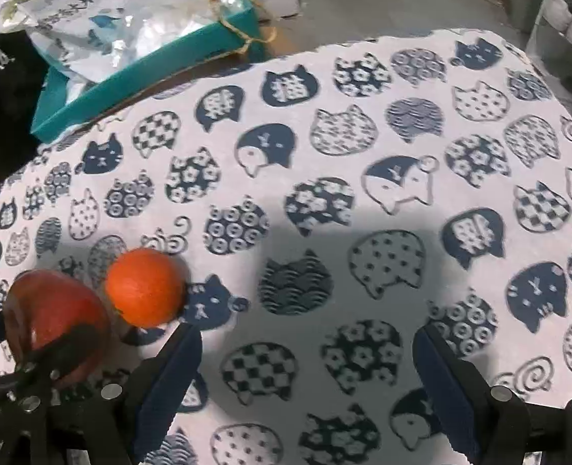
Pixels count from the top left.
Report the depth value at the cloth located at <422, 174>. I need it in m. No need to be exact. 0.17 m
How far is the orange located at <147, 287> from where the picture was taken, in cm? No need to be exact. 15 cm
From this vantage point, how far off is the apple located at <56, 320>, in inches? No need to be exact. 5 in
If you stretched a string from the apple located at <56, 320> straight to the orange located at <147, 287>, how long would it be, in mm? 55 mm
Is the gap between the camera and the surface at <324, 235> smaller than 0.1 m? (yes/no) no
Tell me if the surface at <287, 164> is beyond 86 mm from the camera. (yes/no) yes
